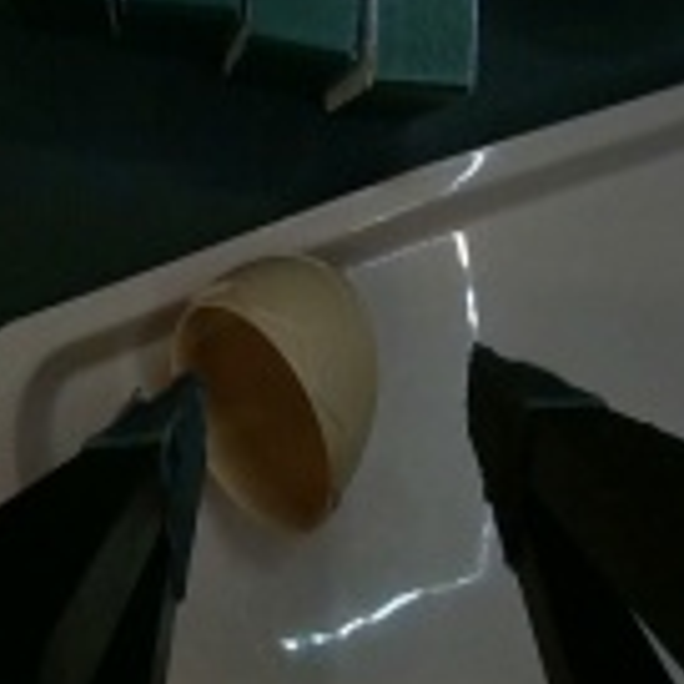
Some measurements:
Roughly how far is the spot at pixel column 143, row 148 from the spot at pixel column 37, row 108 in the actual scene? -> 25 mm
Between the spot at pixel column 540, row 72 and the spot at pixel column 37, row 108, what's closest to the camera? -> the spot at pixel column 37, row 108
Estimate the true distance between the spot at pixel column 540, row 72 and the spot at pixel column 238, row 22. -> 91 mm
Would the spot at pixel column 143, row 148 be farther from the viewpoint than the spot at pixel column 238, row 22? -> yes
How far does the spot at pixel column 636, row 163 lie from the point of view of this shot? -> 213 mm
